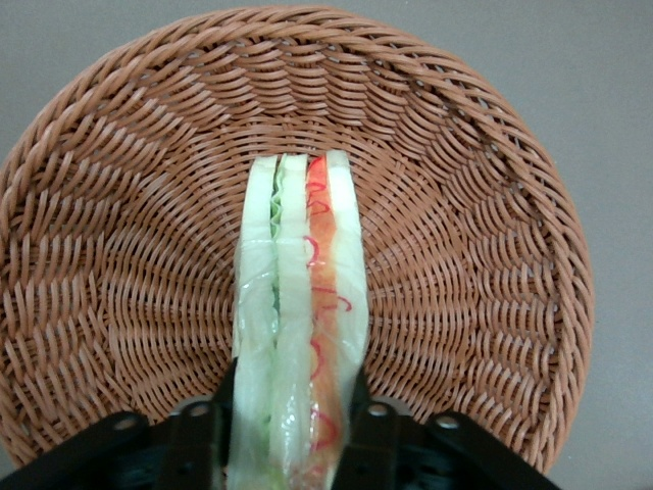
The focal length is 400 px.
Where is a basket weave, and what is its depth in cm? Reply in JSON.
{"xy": [470, 256], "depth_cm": 22.2}
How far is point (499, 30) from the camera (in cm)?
22.8
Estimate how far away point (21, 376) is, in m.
0.20
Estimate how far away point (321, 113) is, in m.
0.22
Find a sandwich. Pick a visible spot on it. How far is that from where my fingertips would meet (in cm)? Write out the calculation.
Where the fingertips would meet: pixel (299, 377), depth ≈ 16.3 cm
Sandwich: pixel (299, 305), depth ≈ 15.4 cm
Forward = object depth - fingertip depth = 15.4 - 16.3 = -0.9 cm
Right of the fingertips ≈ 0.1 cm
Down from the fingertips ≈ -3.1 cm
Distance = √(forward² + right² + down²) = √((-0.9)² + 0.1² + (-3.1)²) = 3.2 cm
